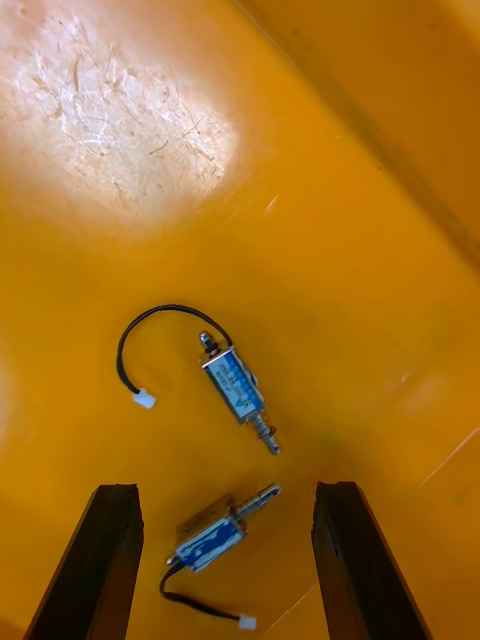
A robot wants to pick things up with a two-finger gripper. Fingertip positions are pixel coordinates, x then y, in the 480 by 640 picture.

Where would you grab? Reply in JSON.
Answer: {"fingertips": [[195, 399], [270, 355]]}

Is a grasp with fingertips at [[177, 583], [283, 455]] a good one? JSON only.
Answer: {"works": false, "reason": "blocked"}

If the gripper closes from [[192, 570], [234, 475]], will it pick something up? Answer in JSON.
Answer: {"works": false, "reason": "blocked"}

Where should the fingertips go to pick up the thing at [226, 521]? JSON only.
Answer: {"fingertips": [[205, 483], [247, 541]]}

